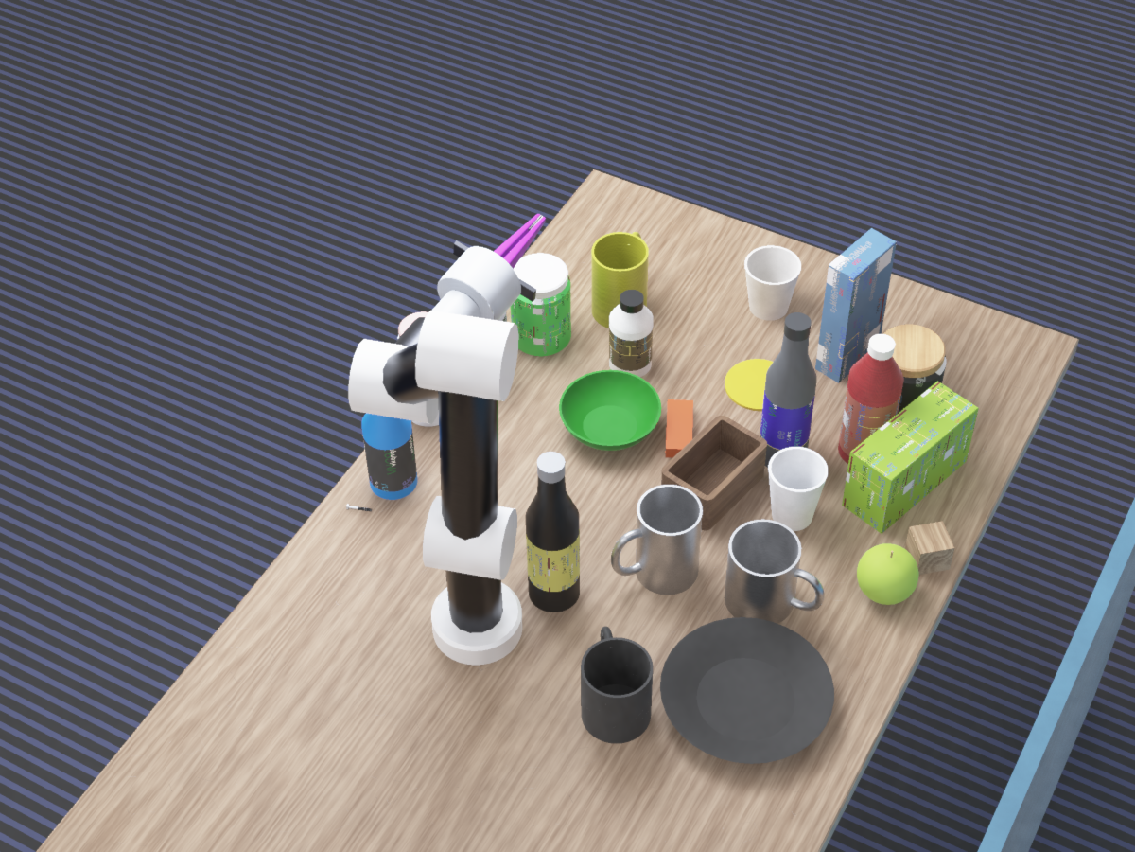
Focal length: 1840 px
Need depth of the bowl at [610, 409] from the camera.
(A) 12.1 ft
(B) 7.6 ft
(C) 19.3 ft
B
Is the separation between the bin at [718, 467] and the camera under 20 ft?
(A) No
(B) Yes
B
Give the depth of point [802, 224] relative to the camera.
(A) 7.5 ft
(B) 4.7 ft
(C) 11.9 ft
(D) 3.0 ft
C
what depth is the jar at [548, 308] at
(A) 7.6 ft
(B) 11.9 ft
A
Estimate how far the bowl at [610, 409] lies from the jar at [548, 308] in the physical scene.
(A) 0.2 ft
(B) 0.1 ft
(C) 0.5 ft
C
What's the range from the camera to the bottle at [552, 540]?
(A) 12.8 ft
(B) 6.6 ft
B
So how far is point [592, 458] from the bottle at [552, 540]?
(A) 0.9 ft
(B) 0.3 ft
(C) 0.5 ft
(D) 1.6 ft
A
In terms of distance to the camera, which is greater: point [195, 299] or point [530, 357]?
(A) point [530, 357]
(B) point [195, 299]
B
